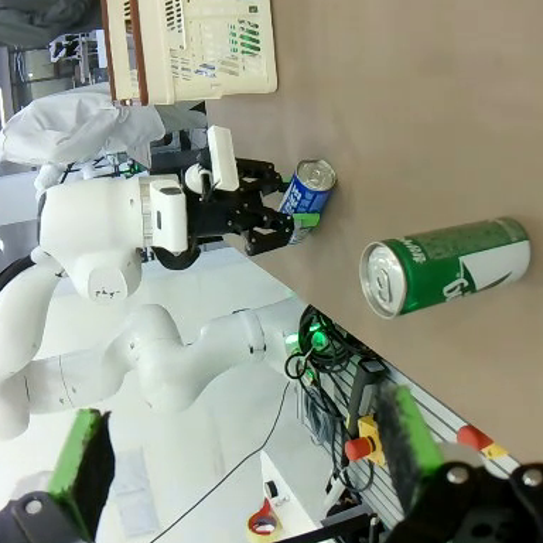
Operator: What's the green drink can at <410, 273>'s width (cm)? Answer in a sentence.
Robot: The green drink can at <410, 273> is roughly 4.8 cm across.
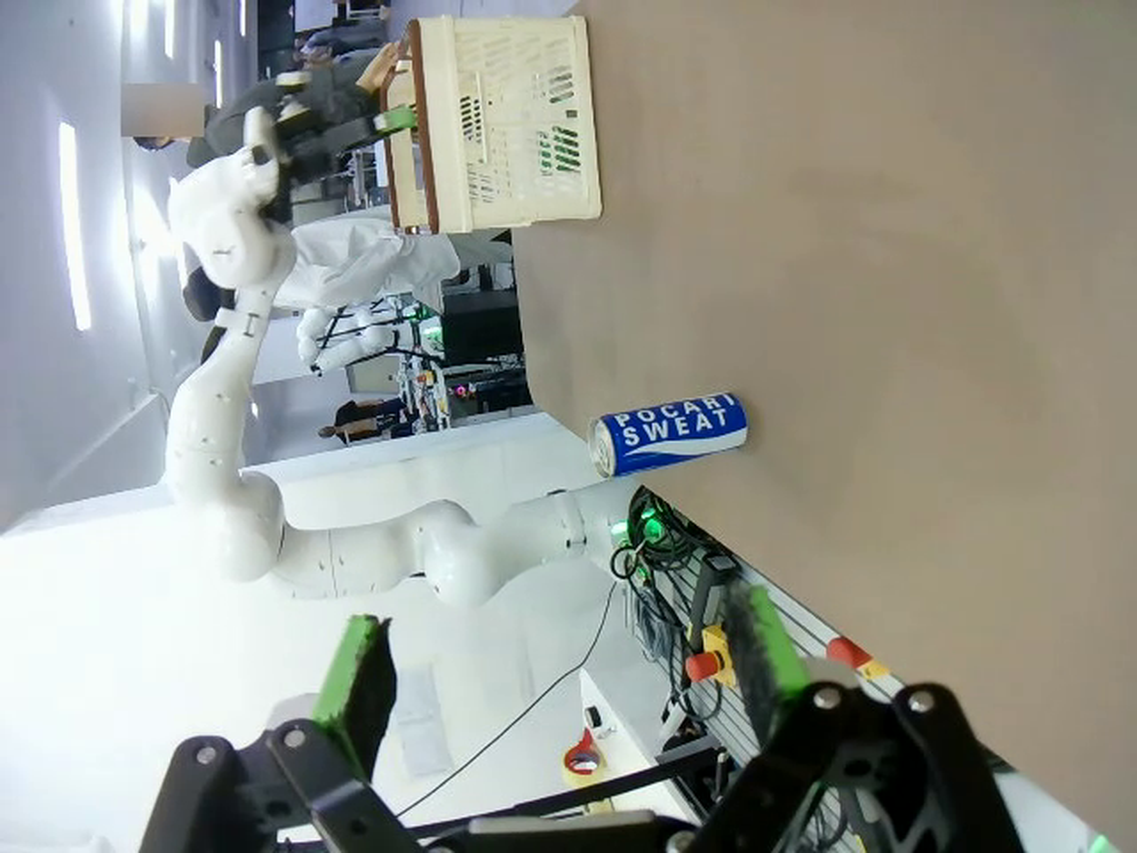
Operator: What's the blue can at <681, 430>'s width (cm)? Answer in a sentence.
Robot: The blue can at <681, 430> is roughly 5.0 cm across.
